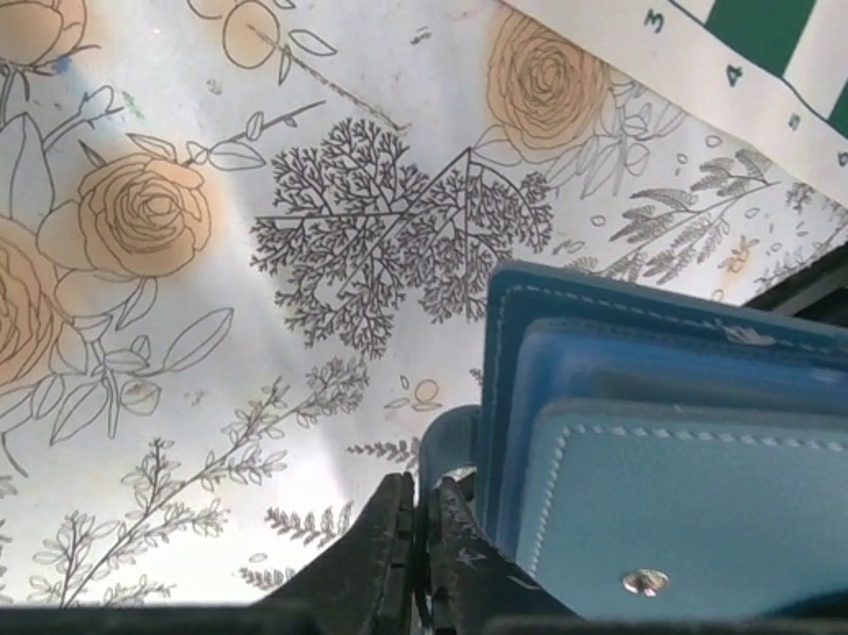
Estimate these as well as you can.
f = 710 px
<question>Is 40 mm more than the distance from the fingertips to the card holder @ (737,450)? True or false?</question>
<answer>False.</answer>
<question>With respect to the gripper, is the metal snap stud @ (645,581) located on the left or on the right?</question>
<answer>Looks like right.</answer>
